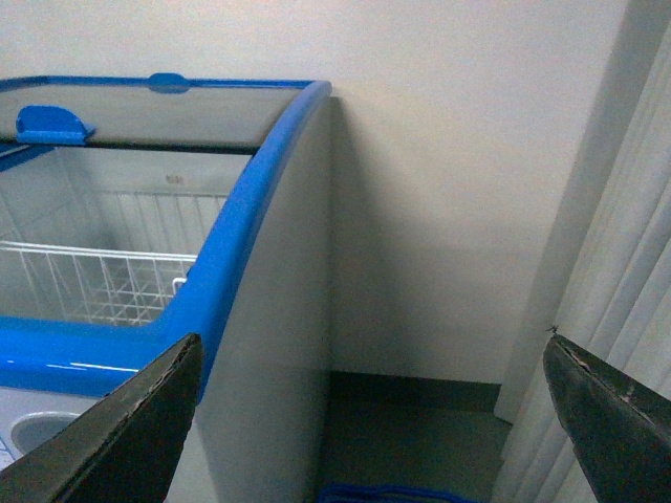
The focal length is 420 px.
Input: Point to the white curtain, then give the depth in centimeters.
Output: <619, 272>, 51.9cm
Input: depth check: the spot at pixel <28, 297> vs the spot at pixel <86, 438>, which is farther
Output: The spot at pixel <28, 297>.
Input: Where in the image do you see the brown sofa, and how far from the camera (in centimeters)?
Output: This image doesn't seem to have a brown sofa in it.
